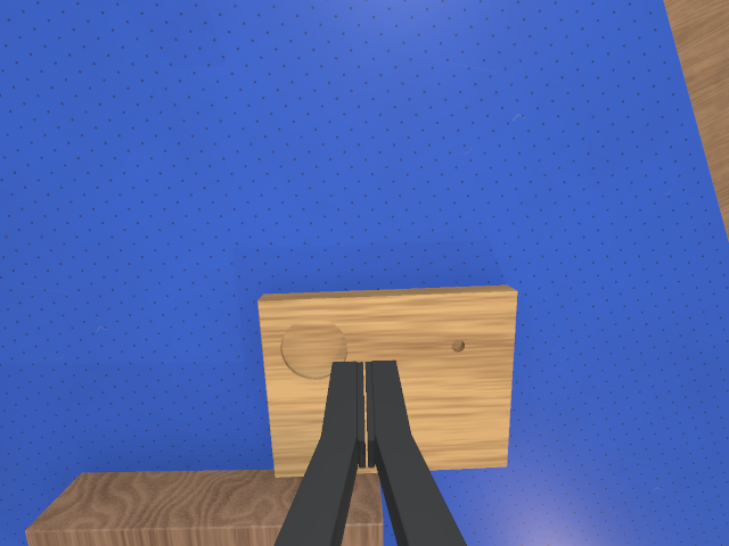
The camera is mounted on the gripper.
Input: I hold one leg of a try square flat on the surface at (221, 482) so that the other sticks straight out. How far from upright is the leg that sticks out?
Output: about 90 deg
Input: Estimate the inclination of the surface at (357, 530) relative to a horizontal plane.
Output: about 3 deg
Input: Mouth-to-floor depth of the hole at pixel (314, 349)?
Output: about 0.3 centimeters
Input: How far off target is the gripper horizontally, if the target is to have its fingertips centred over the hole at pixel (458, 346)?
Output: about 5.5 centimeters
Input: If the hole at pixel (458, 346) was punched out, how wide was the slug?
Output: about 0.7 centimeters
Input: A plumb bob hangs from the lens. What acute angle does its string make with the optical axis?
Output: about 12 deg
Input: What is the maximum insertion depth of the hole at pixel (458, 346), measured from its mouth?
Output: about 0.5 centimeters
